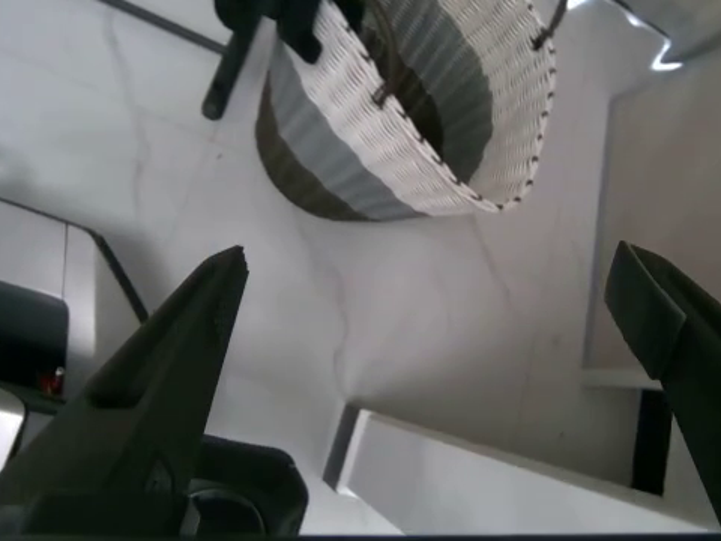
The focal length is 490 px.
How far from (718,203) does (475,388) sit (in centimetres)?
65.7

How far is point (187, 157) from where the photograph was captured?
0.921 m

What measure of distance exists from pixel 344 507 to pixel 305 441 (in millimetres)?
157

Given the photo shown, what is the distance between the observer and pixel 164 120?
0.919 m

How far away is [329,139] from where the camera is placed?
0.704 metres

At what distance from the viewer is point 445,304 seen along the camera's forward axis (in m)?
1.055

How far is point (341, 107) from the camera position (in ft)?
2.055

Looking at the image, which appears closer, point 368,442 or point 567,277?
point 368,442

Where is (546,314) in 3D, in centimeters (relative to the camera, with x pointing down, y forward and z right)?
(10.7, 114.2, 44.7)

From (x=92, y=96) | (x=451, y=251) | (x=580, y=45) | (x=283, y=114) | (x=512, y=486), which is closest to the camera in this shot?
(x=512, y=486)

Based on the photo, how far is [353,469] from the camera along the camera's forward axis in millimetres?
842

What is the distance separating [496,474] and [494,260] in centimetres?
64.0

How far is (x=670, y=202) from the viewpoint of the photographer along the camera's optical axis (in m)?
1.087

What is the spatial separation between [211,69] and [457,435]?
0.897m

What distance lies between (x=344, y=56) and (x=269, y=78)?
267 millimetres

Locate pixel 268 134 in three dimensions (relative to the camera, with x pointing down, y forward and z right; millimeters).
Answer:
(-237, 859, -160)

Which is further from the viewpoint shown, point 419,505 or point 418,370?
point 418,370

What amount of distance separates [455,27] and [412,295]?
0.516 m

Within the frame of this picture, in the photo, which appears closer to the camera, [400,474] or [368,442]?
[400,474]

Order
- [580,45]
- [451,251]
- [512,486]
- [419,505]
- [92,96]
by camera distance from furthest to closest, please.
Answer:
1. [580,45]
2. [451,251]
3. [92,96]
4. [419,505]
5. [512,486]

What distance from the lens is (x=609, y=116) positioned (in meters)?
1.324

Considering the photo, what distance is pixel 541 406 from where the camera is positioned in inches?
43.09

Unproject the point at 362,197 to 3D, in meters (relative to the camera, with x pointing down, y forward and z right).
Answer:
(-0.117, 0.785, 0.005)
